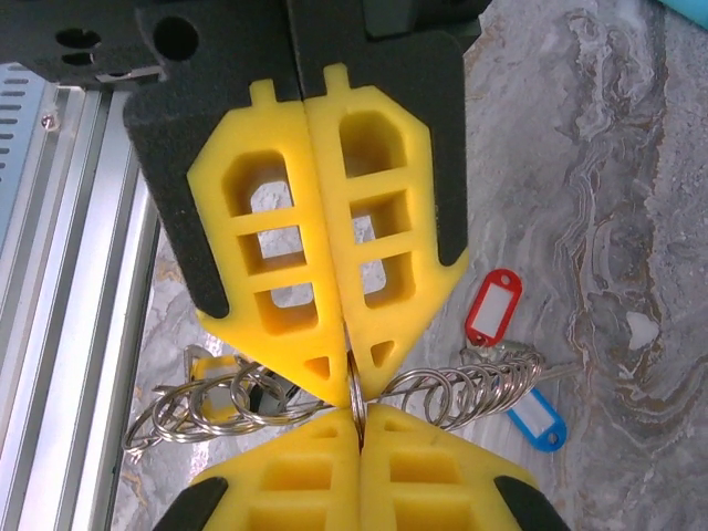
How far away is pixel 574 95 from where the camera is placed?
0.29m

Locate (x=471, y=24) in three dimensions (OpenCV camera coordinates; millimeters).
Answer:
(28, -58, 103)

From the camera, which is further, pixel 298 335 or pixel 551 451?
pixel 551 451

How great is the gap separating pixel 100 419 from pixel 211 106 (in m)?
0.25

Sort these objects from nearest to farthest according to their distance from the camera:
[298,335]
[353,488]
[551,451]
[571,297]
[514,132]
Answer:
1. [353,488]
2. [298,335]
3. [551,451]
4. [571,297]
5. [514,132]

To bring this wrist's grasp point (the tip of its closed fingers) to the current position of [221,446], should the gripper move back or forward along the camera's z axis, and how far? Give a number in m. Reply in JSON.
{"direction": "forward", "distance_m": 0.145}

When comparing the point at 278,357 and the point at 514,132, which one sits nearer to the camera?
the point at 278,357

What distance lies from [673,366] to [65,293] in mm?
361

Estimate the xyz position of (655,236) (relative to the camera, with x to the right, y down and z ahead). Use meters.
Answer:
(0.182, -0.018, 0.260)

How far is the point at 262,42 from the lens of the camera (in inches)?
2.50

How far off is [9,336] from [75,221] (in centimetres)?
7.9

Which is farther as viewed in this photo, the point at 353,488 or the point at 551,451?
the point at 551,451

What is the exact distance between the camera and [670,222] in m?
0.26

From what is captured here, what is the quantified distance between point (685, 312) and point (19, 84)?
0.46 metres

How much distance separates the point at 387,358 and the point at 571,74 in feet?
0.94

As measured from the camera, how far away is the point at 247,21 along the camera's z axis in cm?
6.2

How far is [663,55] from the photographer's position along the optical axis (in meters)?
0.29

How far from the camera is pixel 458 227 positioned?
0.262 feet

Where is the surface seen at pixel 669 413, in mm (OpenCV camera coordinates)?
(172, 81, 235)

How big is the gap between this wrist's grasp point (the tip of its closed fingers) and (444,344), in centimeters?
16.3

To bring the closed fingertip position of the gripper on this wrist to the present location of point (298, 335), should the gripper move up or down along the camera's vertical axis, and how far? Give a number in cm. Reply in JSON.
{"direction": "up", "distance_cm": 2.2}

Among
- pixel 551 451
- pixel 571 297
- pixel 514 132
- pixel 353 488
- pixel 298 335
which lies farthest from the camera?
pixel 514 132

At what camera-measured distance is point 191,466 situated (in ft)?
0.78

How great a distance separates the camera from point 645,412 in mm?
235

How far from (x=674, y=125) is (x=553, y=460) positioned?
225 mm

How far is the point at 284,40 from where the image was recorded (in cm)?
6.4

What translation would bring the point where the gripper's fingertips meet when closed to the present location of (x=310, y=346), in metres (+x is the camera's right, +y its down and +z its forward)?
(-0.010, -0.020, -0.011)
